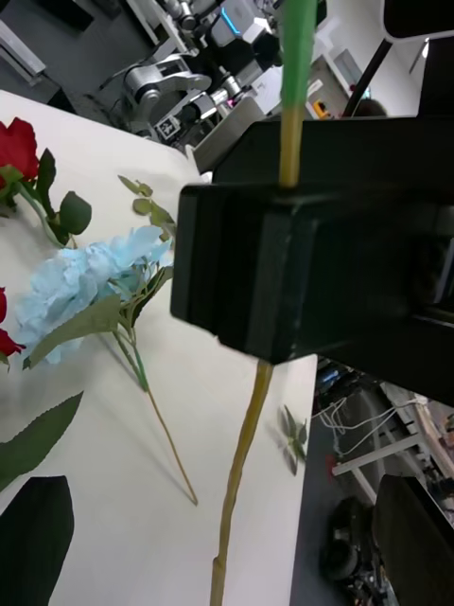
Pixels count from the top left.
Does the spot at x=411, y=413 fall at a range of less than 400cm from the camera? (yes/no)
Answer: Yes.
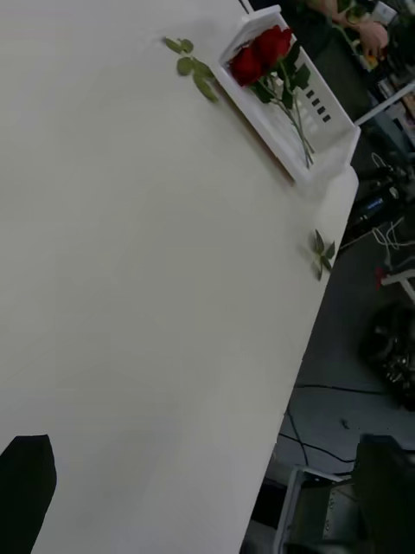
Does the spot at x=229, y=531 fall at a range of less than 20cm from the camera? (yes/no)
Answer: No.
